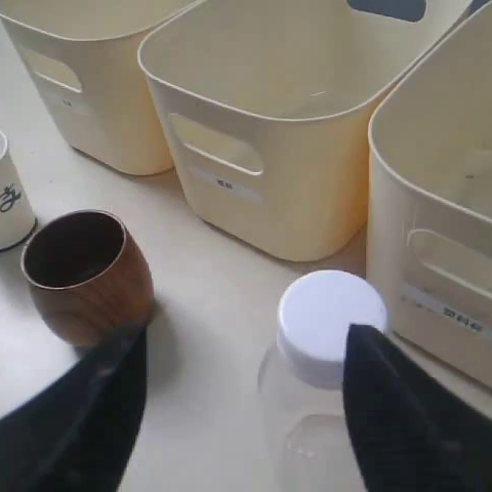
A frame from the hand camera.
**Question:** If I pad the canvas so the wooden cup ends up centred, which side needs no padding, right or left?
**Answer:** right

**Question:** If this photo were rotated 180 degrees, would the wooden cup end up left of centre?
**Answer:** no

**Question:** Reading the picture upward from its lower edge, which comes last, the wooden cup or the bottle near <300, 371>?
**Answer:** the wooden cup

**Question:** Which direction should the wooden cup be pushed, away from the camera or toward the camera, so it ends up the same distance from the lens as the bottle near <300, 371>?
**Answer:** toward the camera

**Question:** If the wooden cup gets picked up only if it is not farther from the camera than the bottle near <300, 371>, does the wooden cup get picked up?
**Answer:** no

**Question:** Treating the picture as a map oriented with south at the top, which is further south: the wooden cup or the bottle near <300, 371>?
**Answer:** the wooden cup

